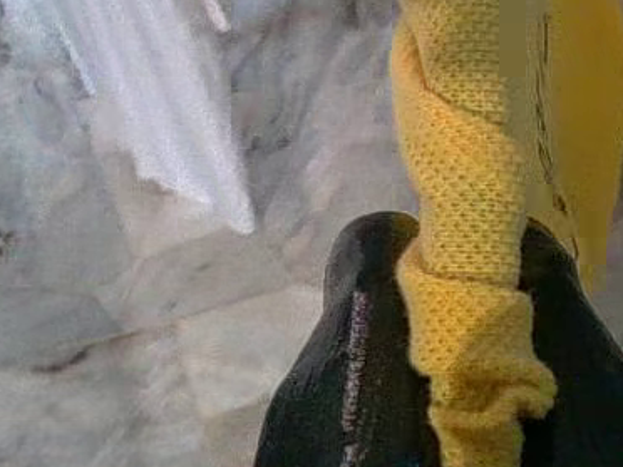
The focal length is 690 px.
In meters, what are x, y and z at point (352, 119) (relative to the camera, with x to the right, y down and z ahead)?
(0.064, -0.176, 1.035)

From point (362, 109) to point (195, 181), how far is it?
0.278 meters

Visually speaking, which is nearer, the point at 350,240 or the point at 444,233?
the point at 444,233

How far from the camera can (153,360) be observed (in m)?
0.929

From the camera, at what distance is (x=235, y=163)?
0.900 metres

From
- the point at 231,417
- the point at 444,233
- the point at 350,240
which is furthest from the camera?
the point at 231,417

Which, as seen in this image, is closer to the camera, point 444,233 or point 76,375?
point 444,233

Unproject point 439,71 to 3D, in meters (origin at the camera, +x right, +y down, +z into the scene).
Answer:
(0.012, -0.016, 0.063)

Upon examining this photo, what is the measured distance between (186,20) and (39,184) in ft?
1.802

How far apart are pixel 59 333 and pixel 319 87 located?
0.527 m

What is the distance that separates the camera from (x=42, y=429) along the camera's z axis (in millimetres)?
929

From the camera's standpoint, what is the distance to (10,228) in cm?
111.0

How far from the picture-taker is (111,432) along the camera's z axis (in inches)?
35.41

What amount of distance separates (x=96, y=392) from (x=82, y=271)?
0.188 metres

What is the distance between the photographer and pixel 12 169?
3.845 feet

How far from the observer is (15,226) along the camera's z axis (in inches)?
43.57

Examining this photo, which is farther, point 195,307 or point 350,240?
point 195,307

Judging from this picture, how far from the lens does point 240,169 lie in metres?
0.913

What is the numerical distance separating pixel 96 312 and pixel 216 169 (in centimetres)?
27.1

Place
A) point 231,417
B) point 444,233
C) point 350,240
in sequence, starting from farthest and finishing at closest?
point 231,417 > point 350,240 > point 444,233

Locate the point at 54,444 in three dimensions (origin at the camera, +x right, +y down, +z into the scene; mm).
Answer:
(-324, 268, 914)

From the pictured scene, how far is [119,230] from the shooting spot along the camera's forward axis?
41.29 inches

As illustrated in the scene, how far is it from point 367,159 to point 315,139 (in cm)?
9.5
